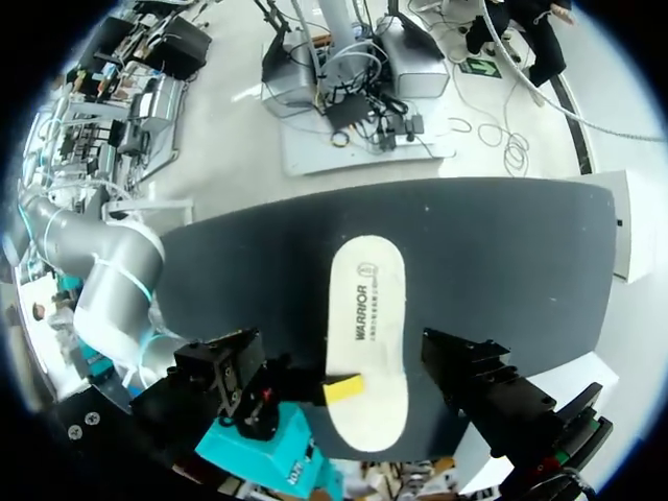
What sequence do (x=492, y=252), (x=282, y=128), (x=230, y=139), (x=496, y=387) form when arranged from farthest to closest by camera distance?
(x=230, y=139) > (x=282, y=128) > (x=492, y=252) > (x=496, y=387)

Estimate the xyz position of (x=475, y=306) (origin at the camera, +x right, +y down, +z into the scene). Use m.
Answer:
(0.209, 0.077, 0.290)

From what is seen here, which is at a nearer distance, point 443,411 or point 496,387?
point 496,387

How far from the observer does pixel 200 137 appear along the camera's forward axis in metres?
1.12

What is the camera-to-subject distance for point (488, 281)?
279mm

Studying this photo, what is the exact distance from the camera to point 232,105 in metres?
1.04

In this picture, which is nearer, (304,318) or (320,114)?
(304,318)

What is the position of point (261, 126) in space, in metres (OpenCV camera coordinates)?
(-0.440, -0.728, 1.029)

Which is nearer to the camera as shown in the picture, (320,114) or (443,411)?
(443,411)

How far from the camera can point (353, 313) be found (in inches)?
7.49

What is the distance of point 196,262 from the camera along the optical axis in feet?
1.27

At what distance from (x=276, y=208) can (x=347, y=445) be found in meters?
0.57

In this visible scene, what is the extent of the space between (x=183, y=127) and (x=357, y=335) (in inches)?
73.37

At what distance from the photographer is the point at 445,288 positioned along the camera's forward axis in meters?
0.30

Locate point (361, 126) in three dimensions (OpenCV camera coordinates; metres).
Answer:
(0.097, -0.576, 0.859)

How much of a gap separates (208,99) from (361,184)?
51.72 inches

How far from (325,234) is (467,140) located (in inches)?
39.78

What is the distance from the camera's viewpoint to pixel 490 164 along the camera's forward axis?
2.800ft

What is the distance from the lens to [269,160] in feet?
3.44

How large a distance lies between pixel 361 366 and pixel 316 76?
3.113 feet

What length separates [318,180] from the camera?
1.02 m

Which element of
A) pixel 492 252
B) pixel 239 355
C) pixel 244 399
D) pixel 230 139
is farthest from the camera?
pixel 230 139

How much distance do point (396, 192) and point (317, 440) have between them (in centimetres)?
59.5
